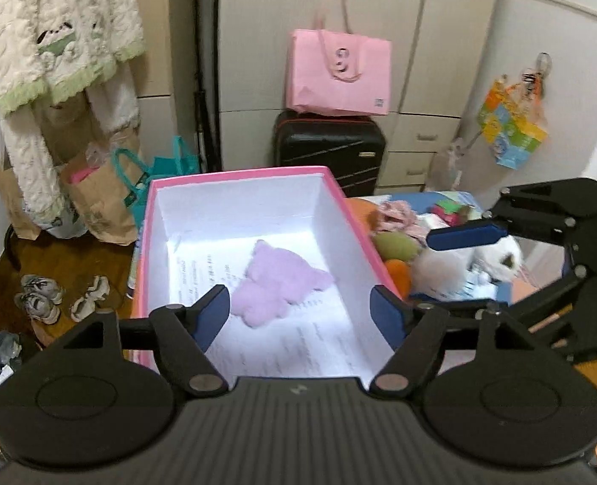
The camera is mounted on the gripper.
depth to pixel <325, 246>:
40.1 centimeters.
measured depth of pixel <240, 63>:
88.7 centimeters.
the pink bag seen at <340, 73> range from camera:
86.6 centimeters.
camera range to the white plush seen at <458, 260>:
34.6 centimeters.
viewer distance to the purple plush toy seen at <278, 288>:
34.1 centimeters.
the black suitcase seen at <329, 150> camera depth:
94.4 centimeters.
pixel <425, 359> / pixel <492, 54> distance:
138.0 centimeters.
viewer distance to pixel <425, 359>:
6.9 centimeters.
